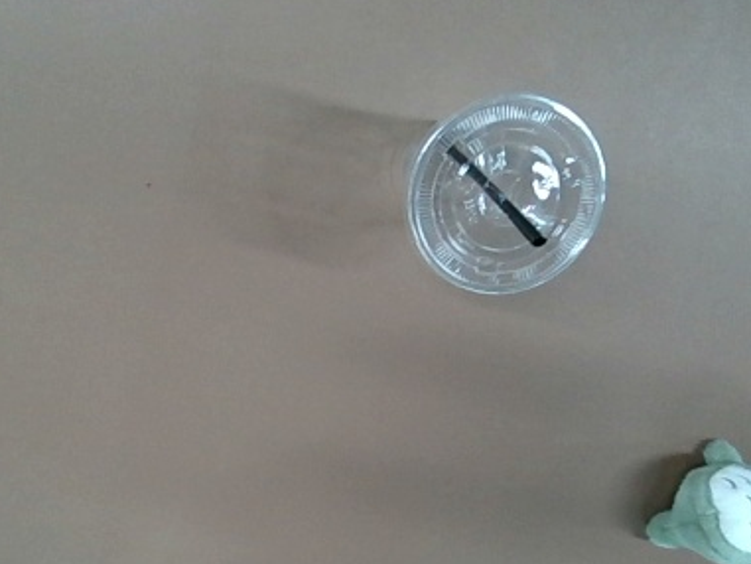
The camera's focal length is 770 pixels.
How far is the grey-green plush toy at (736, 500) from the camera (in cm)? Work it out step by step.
Physical size ≈ 7.3 cm
Edge pixels: (716, 561), (748, 465)
Apparent size = √((748 - 716)² + (561 - 465)²) = 101 px
Depth = focal length · physical size / apparent size = 770 · 7.3 / 101 = 55.7 cm
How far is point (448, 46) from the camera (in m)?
0.481
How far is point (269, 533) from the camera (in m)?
0.609
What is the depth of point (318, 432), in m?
0.577
